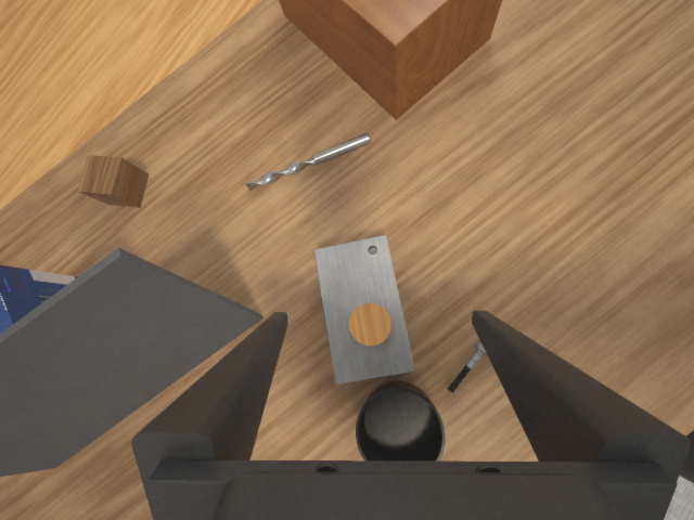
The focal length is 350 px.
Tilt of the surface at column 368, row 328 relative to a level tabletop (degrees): 0°
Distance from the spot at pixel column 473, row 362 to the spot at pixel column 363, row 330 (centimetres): 7.3cm
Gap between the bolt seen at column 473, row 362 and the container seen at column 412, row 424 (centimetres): 1.2cm
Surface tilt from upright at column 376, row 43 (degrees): 0°
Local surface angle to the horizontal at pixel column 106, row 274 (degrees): 76°
